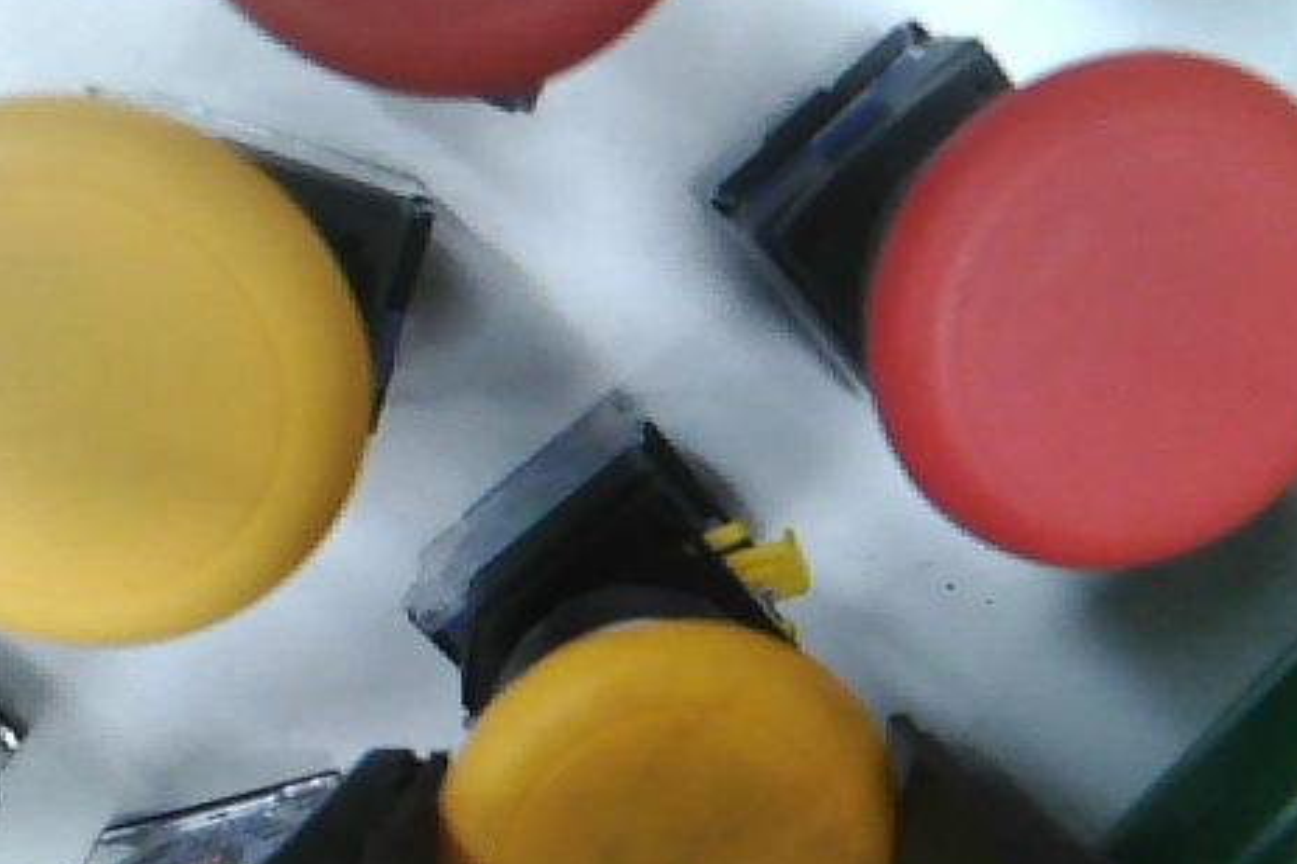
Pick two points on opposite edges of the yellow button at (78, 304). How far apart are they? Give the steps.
Physical size: about 3.7 cm
Opposite edges: (78, 99), (78, 641)
Apparent size = 641 - 99 = 542 px
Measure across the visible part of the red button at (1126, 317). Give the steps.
Physical size: about 3.7 cm
Opposite edges: (1047, 79), (1201, 541)
Apparent size = sqrt((1201 - 1047)^2 + (541 - 79)^2) = 487 px
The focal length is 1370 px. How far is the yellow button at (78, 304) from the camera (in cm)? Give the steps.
Distance from the camera = focal length * physical size / apparent size = 1370 * 3.7 / 542 = 9.4 cm
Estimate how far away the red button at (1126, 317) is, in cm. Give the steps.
Distance from the camera = focal length * physical size / apparent size = 1370 * 3.7 / 487 = 10.4 cm
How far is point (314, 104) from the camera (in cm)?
16.1
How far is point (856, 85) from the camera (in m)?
0.152
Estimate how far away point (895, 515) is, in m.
0.185
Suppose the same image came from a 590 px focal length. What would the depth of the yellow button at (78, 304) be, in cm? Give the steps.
Distance from the camera = focal length * physical size / apparent size = 590 * 3.7 / 542 = 4.0 cm
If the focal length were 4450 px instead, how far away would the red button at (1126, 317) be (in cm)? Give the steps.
Distance from the camera = focal length * physical size / apparent size = 4450 * 3.7 / 487 = 33.8 cm
